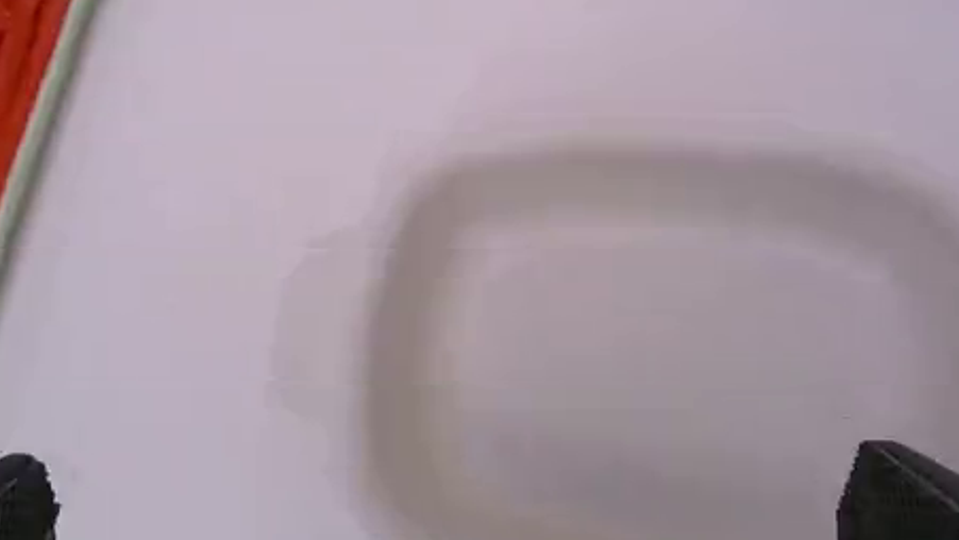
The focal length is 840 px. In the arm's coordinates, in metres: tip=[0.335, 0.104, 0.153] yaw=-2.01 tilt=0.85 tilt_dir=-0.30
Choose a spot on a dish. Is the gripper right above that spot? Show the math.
Dish: pixel (677, 351)
Where the gripper would land: (548, 516)
Gap right in the picture ≈ 0.046 m
Gap up in the picture ≈ 0.051 m
Picture right, in the arm's axes = (cos(yaw), sin(yaw)) = (cos(-2.01), sin(-2.01)) = (-0.425, -0.905)
Picture up, in the arm's axes = (-sin(yaw), cos(yaw)) = (0.905, -0.425)
Move = gap right × picture right + gap up × picture up = 0.046 × (-0.425, -0.905) + 0.051 × (0.905, -0.425) = (0.027, -0.063) m
Goal = tip + move = (0.335, 0.104) + (0.027, -0.063) = (0.362, 0.041) m
Length of the move = √(0.027² + (-0.063)²) = 0.069 m
Lined up (within 0.02 m)? 0.069 ≥ 0.02, so no
